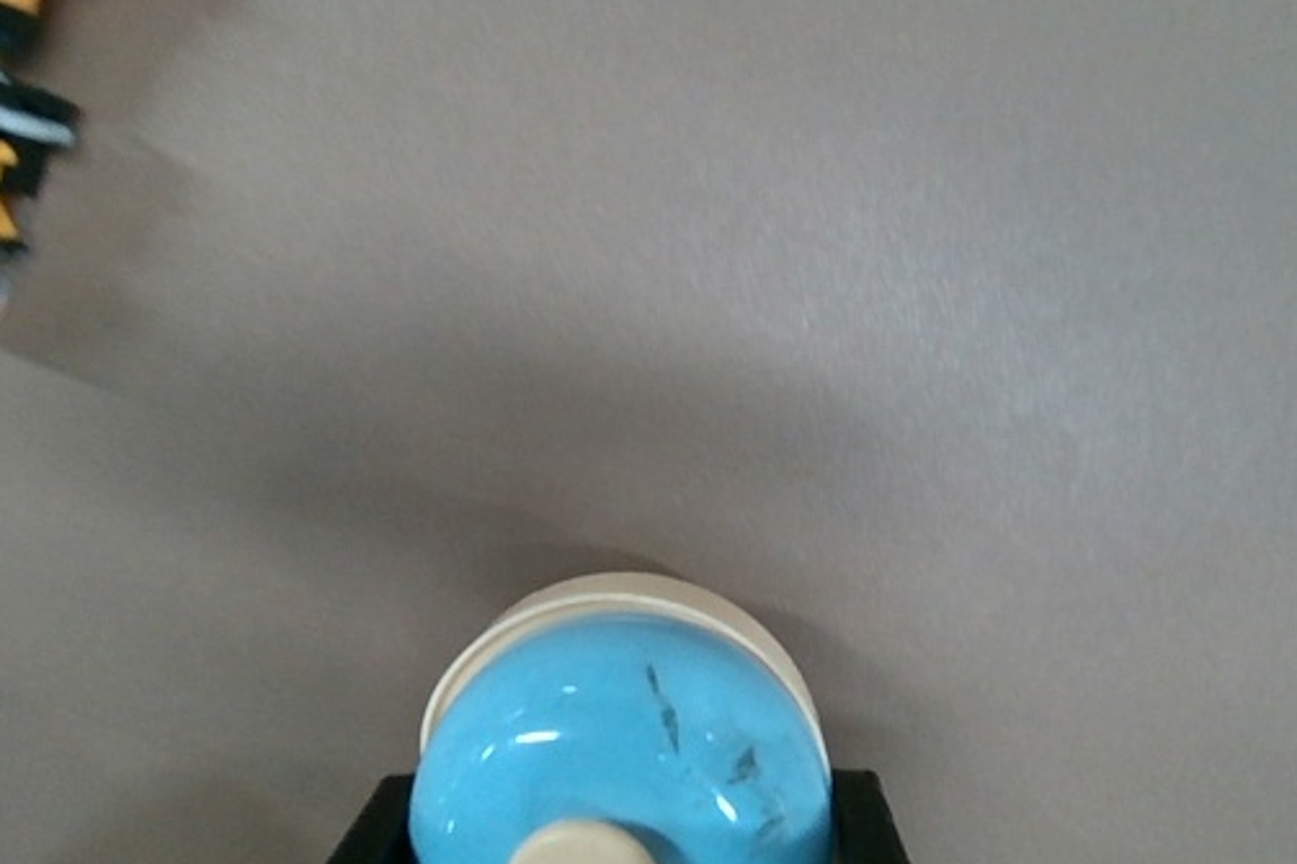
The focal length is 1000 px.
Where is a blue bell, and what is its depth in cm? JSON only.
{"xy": [627, 836], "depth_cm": 11.9}
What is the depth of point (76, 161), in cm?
17.4
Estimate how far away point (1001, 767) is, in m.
0.18
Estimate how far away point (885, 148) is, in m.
0.17
